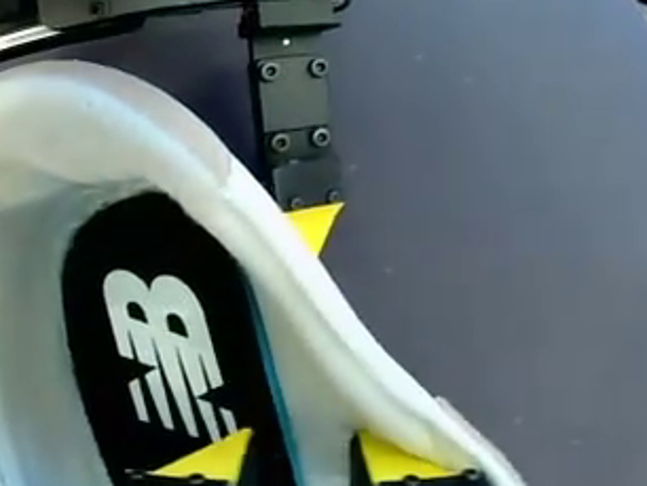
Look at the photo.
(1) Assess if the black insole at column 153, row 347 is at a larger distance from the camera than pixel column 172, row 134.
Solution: Yes.
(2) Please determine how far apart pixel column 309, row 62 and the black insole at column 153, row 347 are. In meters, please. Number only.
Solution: 0.092
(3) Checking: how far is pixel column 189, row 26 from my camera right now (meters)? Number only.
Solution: 0.188
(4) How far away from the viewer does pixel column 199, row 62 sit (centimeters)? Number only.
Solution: 18.4
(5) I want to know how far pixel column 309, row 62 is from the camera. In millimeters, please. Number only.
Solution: 118
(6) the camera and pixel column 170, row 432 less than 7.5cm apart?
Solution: No.
